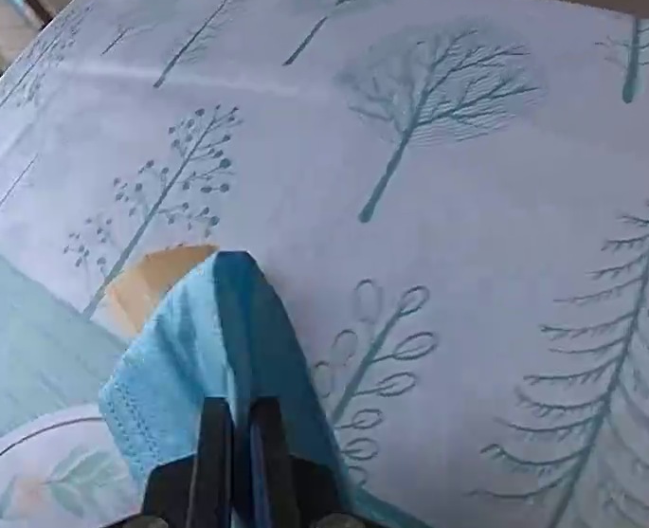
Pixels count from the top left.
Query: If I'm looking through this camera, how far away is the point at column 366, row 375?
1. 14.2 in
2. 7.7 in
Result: 2
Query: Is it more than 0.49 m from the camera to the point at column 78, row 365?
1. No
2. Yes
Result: 1
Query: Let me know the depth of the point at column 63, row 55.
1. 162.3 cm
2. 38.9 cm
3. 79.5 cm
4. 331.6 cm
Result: 2
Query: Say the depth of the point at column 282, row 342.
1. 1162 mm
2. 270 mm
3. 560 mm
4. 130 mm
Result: 4
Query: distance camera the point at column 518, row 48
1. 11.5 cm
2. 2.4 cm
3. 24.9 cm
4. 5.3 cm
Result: 3
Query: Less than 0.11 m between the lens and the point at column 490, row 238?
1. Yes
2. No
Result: 2
